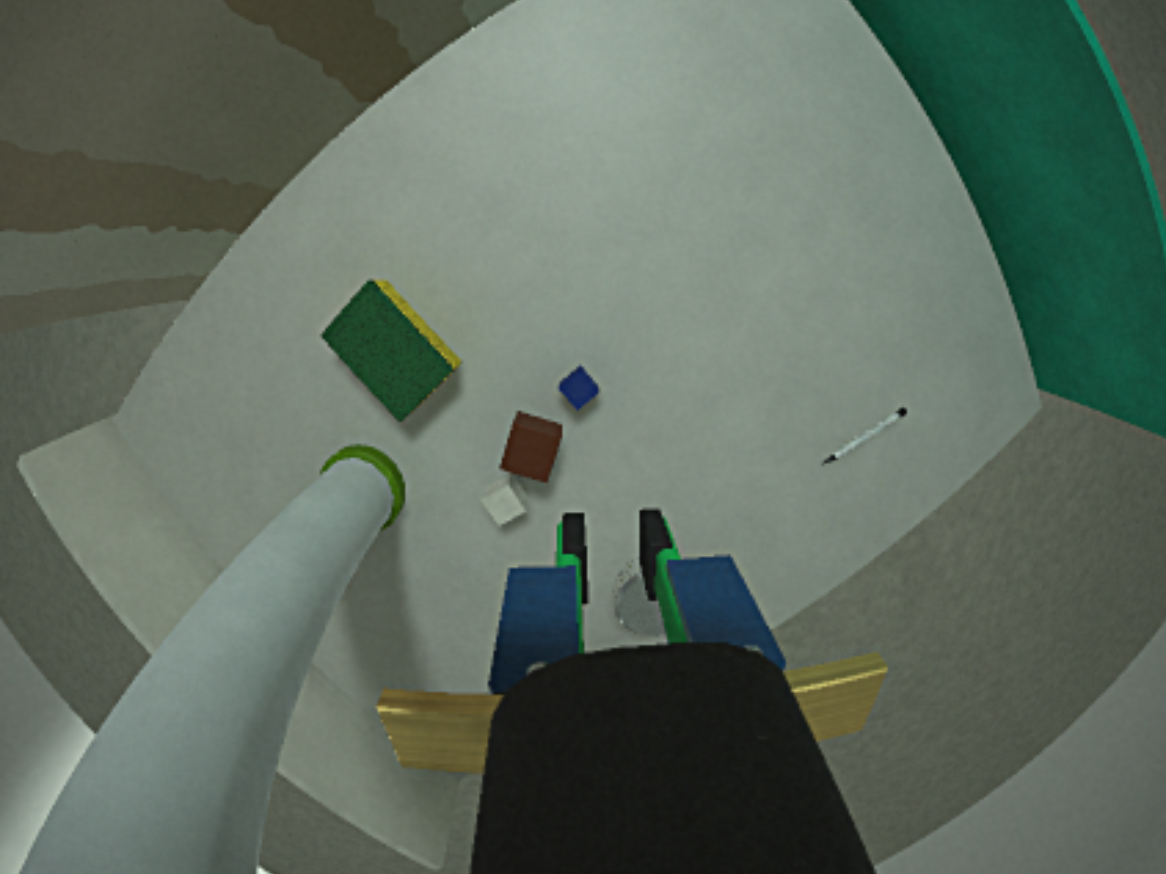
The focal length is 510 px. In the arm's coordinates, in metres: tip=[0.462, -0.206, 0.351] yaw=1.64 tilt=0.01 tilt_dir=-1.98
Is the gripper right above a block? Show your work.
Block: pixel (580, 387)
Where the gripper would land: (587, 365)
Offset right in the image ~ -0.007 m
Offset up in the image ~ -0.014 m
Image right, in the arm's axes = (cos(yaw), sin(yaw)) = (cos(1.64), sin(1.64)) = (-0.069, 0.998)
Image up, in the arm's axes = (-sin(yaw), cos(yaw)) = (-0.998, -0.069)
Move = offset right * image right + offset up * image up = -0.007 * (-0.069, 0.998) + (-0.014) * (-0.998, -0.069) = (0.014, -0.006) m
Target = tip + move = (0.462, -0.206) + (0.014, -0.006) = (0.476, -0.212) m
Distance to move = sqrt(0.014**2 + (-0.006)**2) = 0.015 m
Lined up (within 0.02 m)? 0.015 < 0.02, so yes
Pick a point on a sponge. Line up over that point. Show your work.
Sponge: pixel (390, 348)
Where the gripper would land: (587, 365)
Offset right in the image ~ -0.166 m
Offset up in the image ~ 0.030 m
Image right, in the arm's axes = (cos(yaw), sin(yaw)) = (cos(1.64), sin(1.64)) = (-0.069, 0.998)
Image up, in the arm's axes = (-sin(yaw), cos(yaw)) = (-0.998, -0.069)
Move = offset right * image right + offset up * image up = -0.166 * (-0.069, 0.998) + 0.030 * (-0.998, -0.069) = (-0.018, -0.168) m
Target = tip + move = (0.462, -0.206) + (-0.018, -0.168) = (0.444, -0.374) m
Distance to move = sqrt((-0.018)**2 + (-0.168)**2) = 0.169 m
Lined up before moving (within 0.02 m)? 0.169 >= 0.02, so no
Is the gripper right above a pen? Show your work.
Pen: pixel (866, 434)
Where the gripper would land: (587, 365)
Offset right in the image ~ 0.285 m
Offset up in the image ~ -0.075 m
Image right, in the arm's axes = (cos(yaw), sin(yaw)) = (cos(1.64), sin(1.64)) = (-0.069, 0.998)
Image up, in the arm's axes = (-sin(yaw), cos(yaw)) = (-0.998, -0.069)
Move = offset right * image right + offset up * image up = 0.285 * (-0.069, 0.998) + (-0.075) * (-0.998, -0.069) = (0.055, 0.290) m
Target = tip + move = (0.462, -0.206) + (0.055, 0.290) = (0.517, 0.084) m
Distance to move = sqrt(0.055**2 + 0.290**2) = 0.295 m
Lined up (within 0.02 m)? 0.295 >= 0.02, so no
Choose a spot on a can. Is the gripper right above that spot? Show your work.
Can: pixel (635, 602)
Where the gripper would land: (587, 365)
Offset right in the image ~ 0.039 m
Offset up in the image ~ -0.230 m
Image right, in the arm's axes = (cos(yaw), sin(yaw)) = (cos(1.64), sin(1.64)) = (-0.069, 0.998)
Image up, in the arm's axes = (-sin(yaw), cos(yaw)) = (-0.998, -0.069)
Move = offset right * image right + offset up * image up = 0.039 * (-0.069, 0.998) + (-0.230) * (-0.998, -0.069) = (0.227, 0.055) m
Target = tip + move = (0.462, -0.206) + (0.227, 0.055) = (0.689, -0.151) m
Distance to move = sqrt(0.227**2 + 0.055**2) = 0.234 m
Lined up (within 0.02 m)? 0.234 >= 0.02, so no
